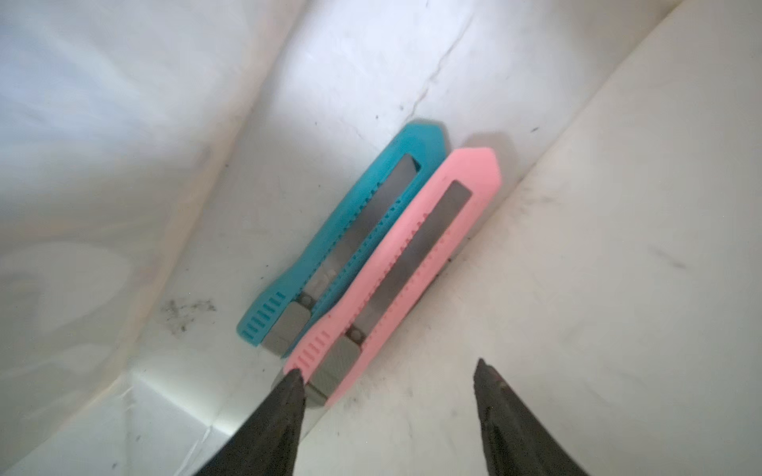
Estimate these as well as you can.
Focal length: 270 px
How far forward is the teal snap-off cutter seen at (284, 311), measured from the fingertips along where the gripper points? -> I'd say 0.051m.
